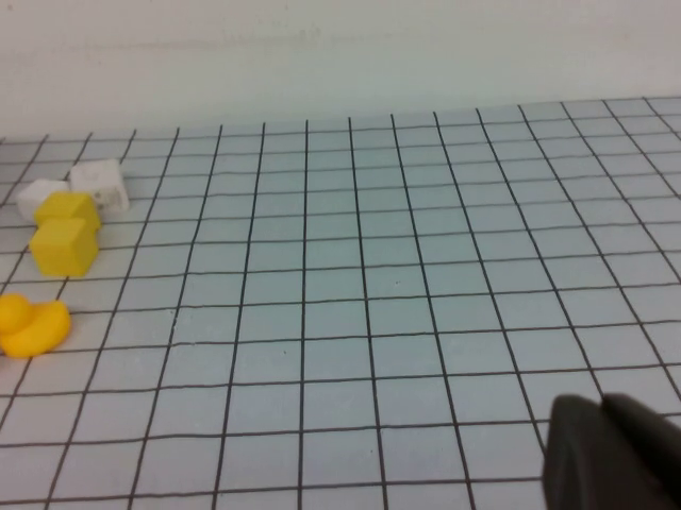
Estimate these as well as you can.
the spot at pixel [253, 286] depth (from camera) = 51.0 centimeters.
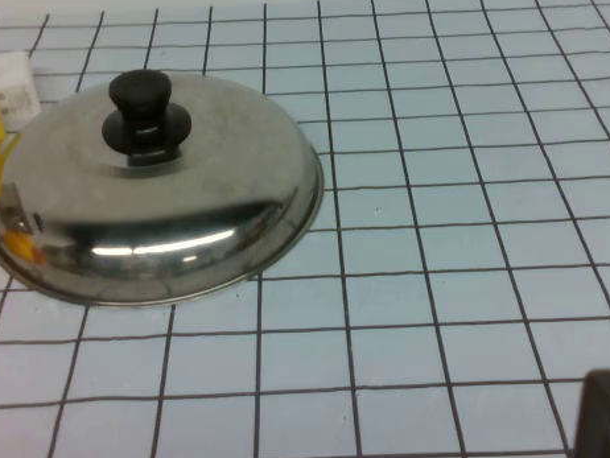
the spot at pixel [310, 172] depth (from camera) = 51.3 centimeters.
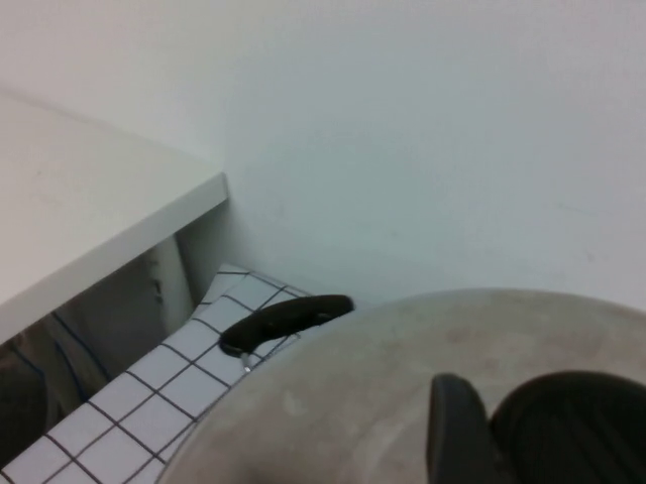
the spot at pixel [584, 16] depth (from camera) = 35.0 centimeters.
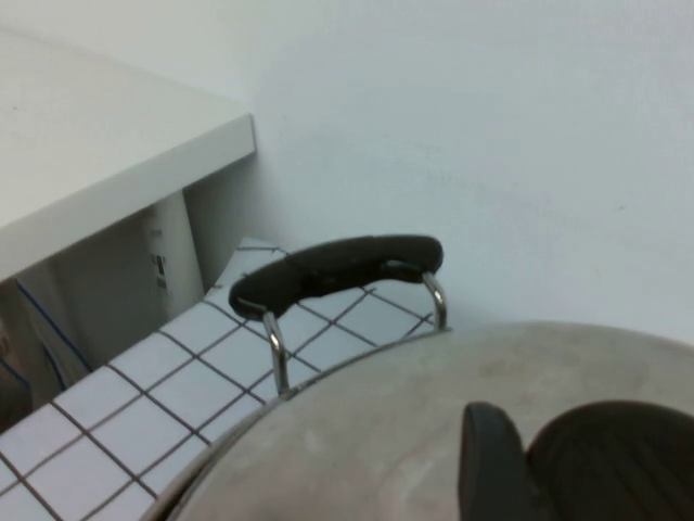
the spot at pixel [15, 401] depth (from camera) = 116.3 centimeters.
